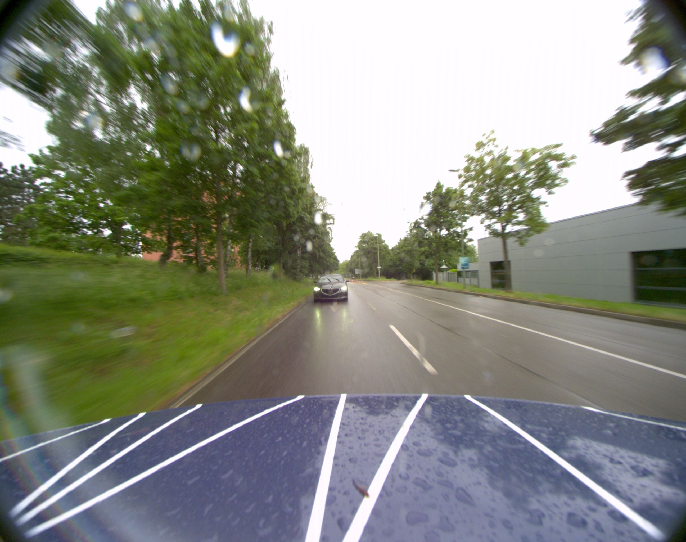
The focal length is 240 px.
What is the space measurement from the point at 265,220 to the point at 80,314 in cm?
748

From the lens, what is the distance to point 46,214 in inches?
768

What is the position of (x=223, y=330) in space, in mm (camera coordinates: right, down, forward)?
(-3801, 1799, 7564)

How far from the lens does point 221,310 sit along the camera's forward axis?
9470mm

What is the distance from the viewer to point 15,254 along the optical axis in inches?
472

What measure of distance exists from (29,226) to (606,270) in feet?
170

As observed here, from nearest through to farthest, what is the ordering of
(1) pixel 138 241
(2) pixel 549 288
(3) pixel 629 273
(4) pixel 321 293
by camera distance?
1. (4) pixel 321 293
2. (3) pixel 629 273
3. (2) pixel 549 288
4. (1) pixel 138 241

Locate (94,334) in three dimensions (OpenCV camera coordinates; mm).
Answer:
(-5433, 1314, 5235)

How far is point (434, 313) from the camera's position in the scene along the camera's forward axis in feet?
30.1

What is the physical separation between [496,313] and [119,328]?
11428 millimetres

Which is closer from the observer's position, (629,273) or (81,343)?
(81,343)

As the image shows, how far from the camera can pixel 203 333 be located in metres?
6.99

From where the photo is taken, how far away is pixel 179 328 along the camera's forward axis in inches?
263

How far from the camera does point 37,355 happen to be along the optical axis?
4.13 metres

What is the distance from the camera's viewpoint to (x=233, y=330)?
291 inches

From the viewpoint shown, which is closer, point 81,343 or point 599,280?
point 81,343

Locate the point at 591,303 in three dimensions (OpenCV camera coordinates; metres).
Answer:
(14.92, 1.78, 14.57)

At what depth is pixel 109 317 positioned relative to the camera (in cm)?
579

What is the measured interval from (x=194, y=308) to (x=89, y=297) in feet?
9.85

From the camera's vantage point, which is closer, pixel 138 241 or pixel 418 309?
pixel 418 309

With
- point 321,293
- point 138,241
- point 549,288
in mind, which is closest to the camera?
point 321,293

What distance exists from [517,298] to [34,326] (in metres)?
16.2

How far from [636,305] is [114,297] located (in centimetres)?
2242
